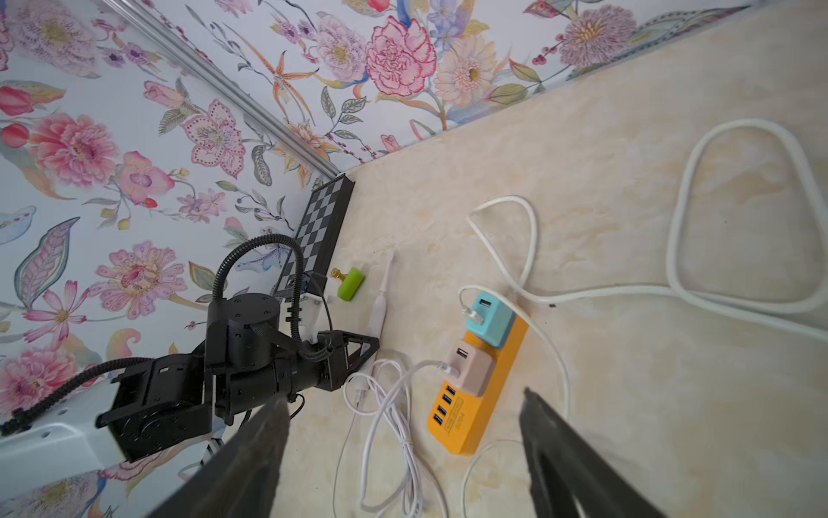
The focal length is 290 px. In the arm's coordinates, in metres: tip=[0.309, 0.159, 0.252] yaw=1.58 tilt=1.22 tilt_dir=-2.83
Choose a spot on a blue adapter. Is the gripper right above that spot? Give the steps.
Blue adapter: pixel (490, 317)
Spot straight below the gripper: (591, 457)
Error right in the picture ≈ -0.038 m
Error up in the picture ≈ 0.106 m
Picture right, in the arm's axes = (cos(yaw), sin(yaw)) = (cos(1.58), sin(1.58)) = (-0.009, 1.000)
Picture up, in the arm's axes = (-sin(yaw), cos(yaw)) = (-1.000, -0.009)
Move = error right × picture right + error up × picture up = -0.038 × (-0.009, 1.000) + 0.106 × (-1.000, -0.009) = (-0.106, -0.039) m
New position = tip + move = (0.309, 0.159) + (-0.106, -0.039) = (0.203, 0.120) m
Length of the move = √((-0.106)² + (-0.039)²) = 0.113 m
Lined up (within 0.02 m)? 0.113 ≥ 0.02, so no
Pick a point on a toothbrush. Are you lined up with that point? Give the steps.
Toothbrush: pixel (380, 309)
Spot straight below the gripper: (591, 457)
Error right in the picture ≈ -0.257 m
Error up in the picture ≈ 0.206 m
Picture right, in the arm's axes = (cos(yaw), sin(yaw)) = (cos(1.58), sin(1.58)) = (-0.009, 1.000)
Picture up, in the arm's axes = (-sin(yaw), cos(yaw)) = (-1.000, -0.009)
Move = error right × picture right + error up × picture up = -0.257 × (-0.009, 1.000) + 0.206 × (-1.000, -0.009) = (-0.204, -0.259) m
New position = tip + move = (0.309, 0.159) + (-0.204, -0.259) = (0.105, -0.100) m
Length of the move = √((-0.204)² + (-0.259)²) = 0.330 m
Lined up (within 0.02 m)? 0.330 ≥ 0.02, so no
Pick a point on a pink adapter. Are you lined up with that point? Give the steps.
Pink adapter: pixel (469, 368)
Spot straight below the gripper: (591, 457)
Error right in the picture ≈ -0.067 m
Error up in the picture ≈ 0.066 m
Picture right, in the arm's axes = (cos(yaw), sin(yaw)) = (cos(1.58), sin(1.58)) = (-0.009, 1.000)
Picture up, in the arm's axes = (-sin(yaw), cos(yaw)) = (-1.000, -0.009)
Move = error right × picture right + error up × picture up = -0.067 × (-0.009, 1.000) + 0.066 × (-1.000, -0.009) = (-0.065, -0.068) m
New position = tip + move = (0.309, 0.159) + (-0.065, -0.068) = (0.244, 0.091) m
Length of the move = √((-0.065)² + (-0.068)²) = 0.094 m
Lined up (within 0.02 m)? 0.094 ≥ 0.02, so no
